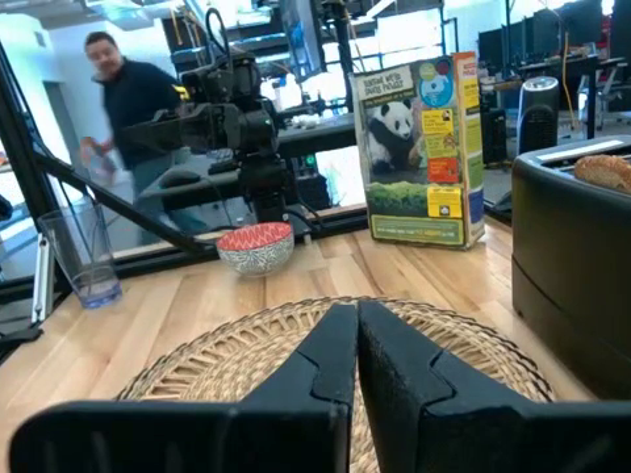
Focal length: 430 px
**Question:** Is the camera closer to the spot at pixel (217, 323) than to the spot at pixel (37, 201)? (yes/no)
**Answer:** yes

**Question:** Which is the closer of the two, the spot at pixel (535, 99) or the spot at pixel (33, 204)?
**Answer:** the spot at pixel (33, 204)

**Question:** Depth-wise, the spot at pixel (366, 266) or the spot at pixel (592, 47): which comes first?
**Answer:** the spot at pixel (366, 266)

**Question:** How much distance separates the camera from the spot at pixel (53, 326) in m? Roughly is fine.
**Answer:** about 0.61 metres

